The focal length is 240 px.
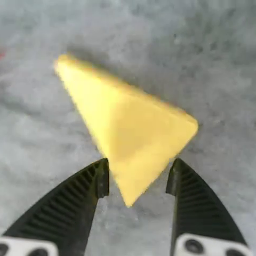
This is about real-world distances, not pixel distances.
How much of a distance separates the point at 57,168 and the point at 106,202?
4.2cm

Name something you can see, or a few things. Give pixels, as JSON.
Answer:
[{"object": "yellow triangle", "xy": [123, 128]}]

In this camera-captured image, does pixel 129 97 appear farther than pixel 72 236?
Yes

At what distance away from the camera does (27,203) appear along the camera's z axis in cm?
17.3

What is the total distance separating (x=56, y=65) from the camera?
110mm

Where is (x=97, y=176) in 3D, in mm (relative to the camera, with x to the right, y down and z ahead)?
(-14, 23, 112)

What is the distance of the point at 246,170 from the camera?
139 mm

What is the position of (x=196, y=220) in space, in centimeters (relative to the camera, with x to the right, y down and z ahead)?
(2.5, 3.3, 8.7)

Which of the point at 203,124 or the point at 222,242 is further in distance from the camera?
the point at 203,124

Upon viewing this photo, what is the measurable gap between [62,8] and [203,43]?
0.193 feet

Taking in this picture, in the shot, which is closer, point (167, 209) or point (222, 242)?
point (222, 242)

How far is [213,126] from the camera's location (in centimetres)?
12.4

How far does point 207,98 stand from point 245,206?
0.281ft

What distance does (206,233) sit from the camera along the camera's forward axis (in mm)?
81

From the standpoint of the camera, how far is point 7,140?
139 mm

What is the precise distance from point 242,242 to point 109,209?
10.7 centimetres

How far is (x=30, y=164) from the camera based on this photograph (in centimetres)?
14.9

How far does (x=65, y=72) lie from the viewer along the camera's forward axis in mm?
105
